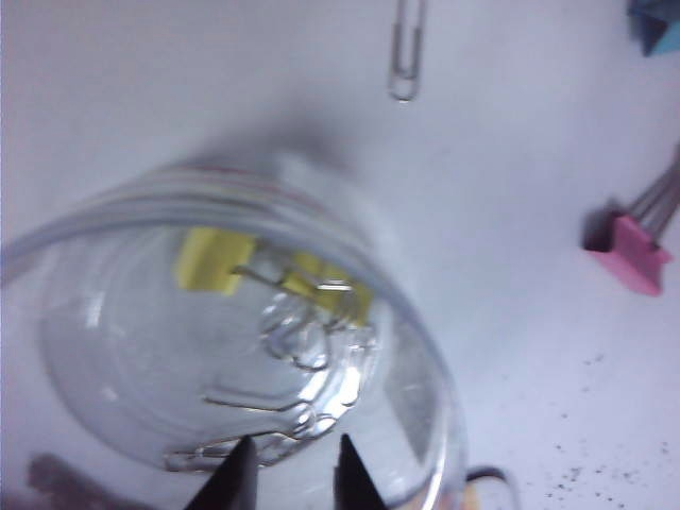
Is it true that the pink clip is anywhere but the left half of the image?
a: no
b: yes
b
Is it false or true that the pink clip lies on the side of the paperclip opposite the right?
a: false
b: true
a
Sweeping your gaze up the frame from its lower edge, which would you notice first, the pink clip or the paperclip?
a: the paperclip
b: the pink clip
b
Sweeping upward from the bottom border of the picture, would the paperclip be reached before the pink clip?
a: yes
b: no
b
